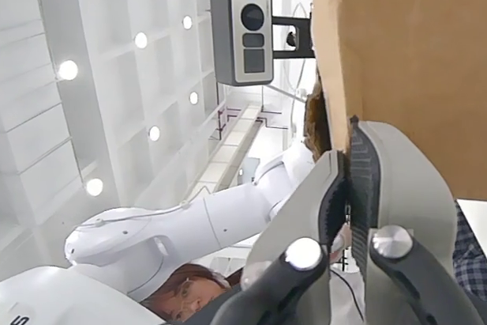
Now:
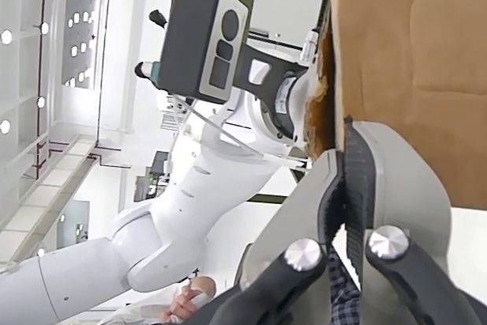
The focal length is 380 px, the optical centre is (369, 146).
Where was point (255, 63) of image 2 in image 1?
hidden
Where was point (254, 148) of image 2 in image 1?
hidden
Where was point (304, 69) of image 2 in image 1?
hidden
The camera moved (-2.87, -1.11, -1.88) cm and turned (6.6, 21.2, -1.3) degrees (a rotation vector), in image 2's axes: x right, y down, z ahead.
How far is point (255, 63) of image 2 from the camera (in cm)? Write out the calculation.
Same point in image 1: hidden, so can't triangulate
Depth by eye ≈ 29.2 cm
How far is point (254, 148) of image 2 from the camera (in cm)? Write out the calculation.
Same point in image 1: hidden, so can't triangulate
Depth by eye ≈ 36.6 cm
